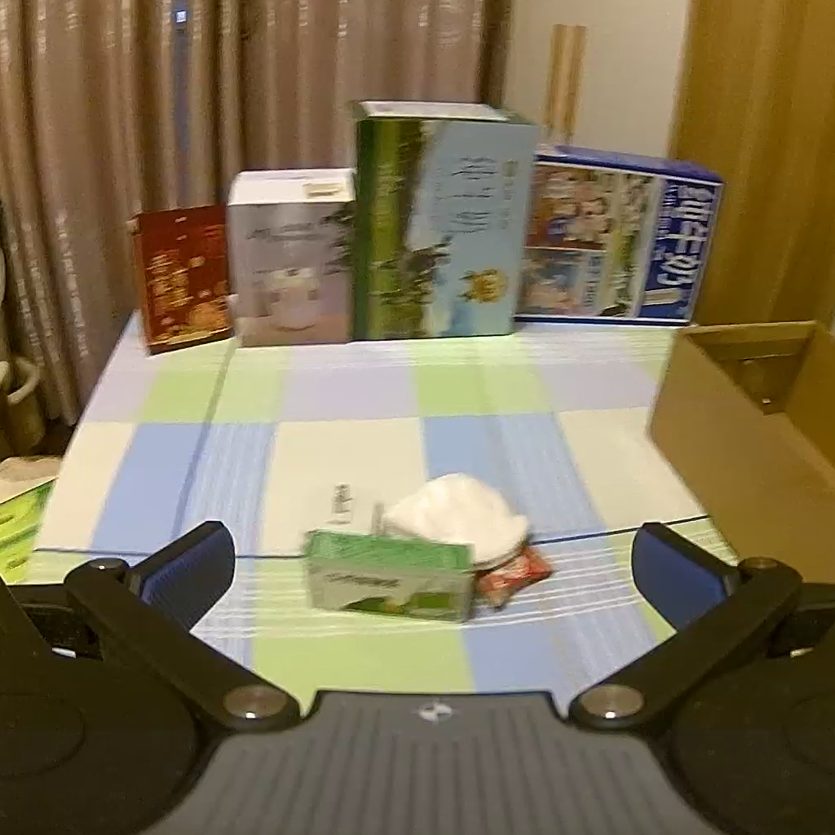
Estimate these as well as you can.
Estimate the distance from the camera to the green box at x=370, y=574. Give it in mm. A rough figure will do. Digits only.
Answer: 393
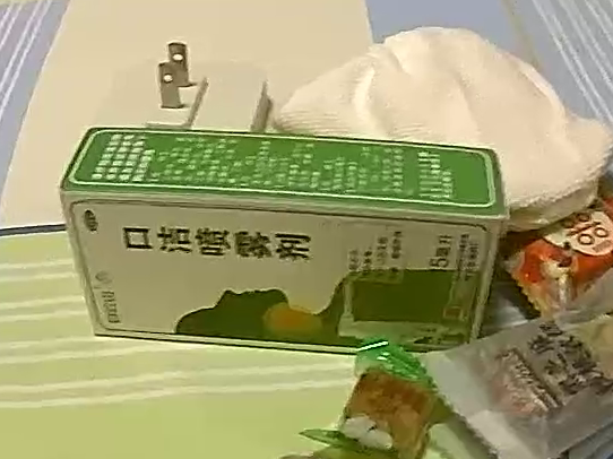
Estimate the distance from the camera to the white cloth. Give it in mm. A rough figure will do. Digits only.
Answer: 260
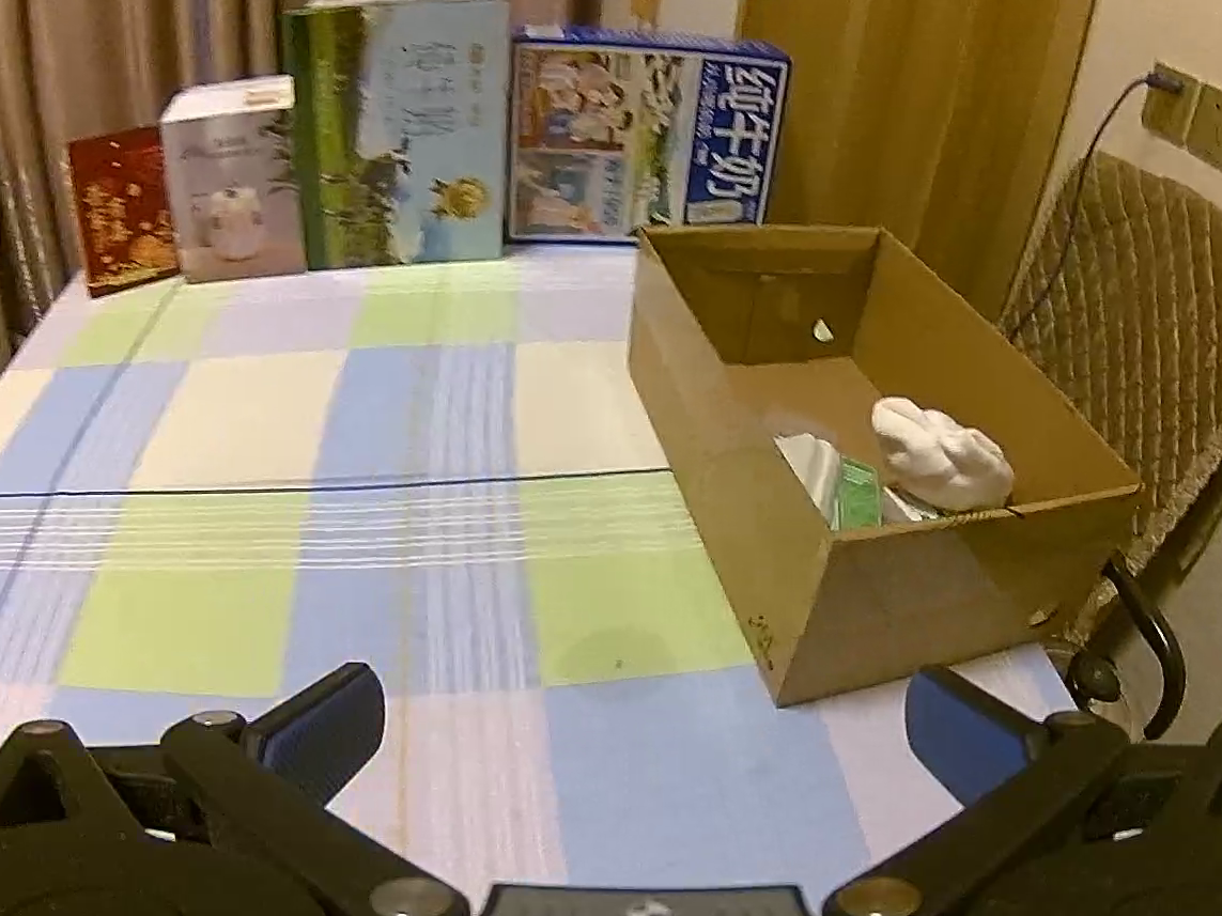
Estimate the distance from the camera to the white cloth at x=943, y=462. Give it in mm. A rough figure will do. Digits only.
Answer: 481
